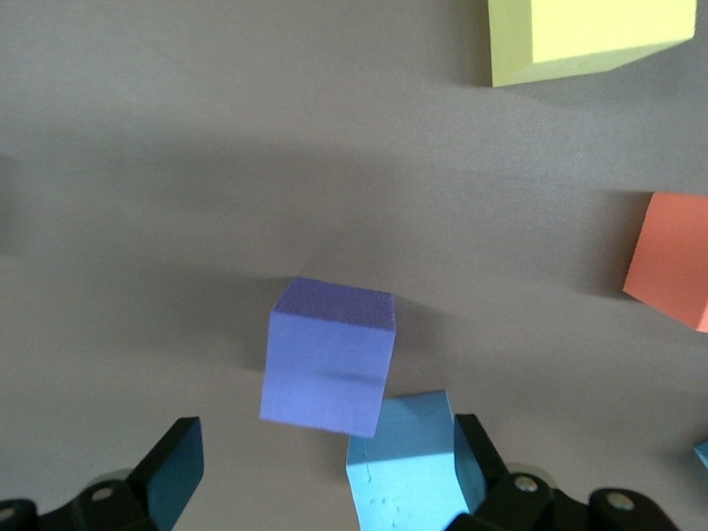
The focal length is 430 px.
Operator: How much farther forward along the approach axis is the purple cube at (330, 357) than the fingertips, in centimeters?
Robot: 4.4 centimeters.
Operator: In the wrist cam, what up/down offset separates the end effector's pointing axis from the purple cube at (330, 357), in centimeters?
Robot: 1.1 centimeters up.
